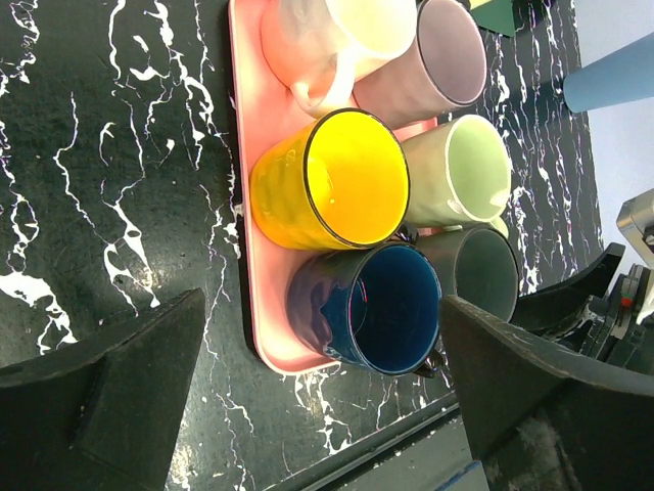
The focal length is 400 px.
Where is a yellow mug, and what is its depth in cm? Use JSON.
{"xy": [330, 186], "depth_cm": 32.7}
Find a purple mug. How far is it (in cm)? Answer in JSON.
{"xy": [436, 79], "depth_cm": 30.3}
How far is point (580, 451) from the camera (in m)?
0.07
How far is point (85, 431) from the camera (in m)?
0.07
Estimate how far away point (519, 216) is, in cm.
52.2
